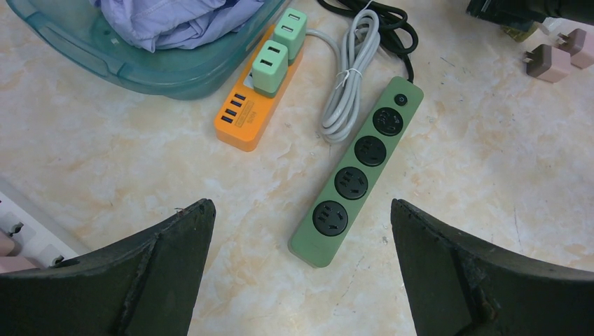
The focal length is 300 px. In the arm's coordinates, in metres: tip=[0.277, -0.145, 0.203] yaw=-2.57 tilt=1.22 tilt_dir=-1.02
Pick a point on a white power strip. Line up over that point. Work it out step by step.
White power strip: pixel (46, 244)
Spot straight below the gripper: (288, 244)
Gap right in the picture ≈ -0.218 m
Gap up in the picture ≈ -0.006 m
Picture right, in the arm's axes = (cos(yaw), sin(yaw)) = (cos(-2.57), sin(-2.57)) = (-0.841, -0.541)
Picture up, in the arm's axes = (-sin(yaw), cos(yaw)) = (0.541, -0.841)
Move = gap right × picture right + gap up × picture up = -0.218 × (-0.841, -0.541) + (-0.006) × (0.541, -0.841) = (0.180, 0.123) m
New position = tip + move = (0.277, -0.145) + (0.180, 0.123) = (0.457, -0.022) m
Length of the move = √(0.180² + 0.123²) = 0.218 m
Lined up to begin with (within 0.02 m)? 0.218 ≥ 0.02, so no
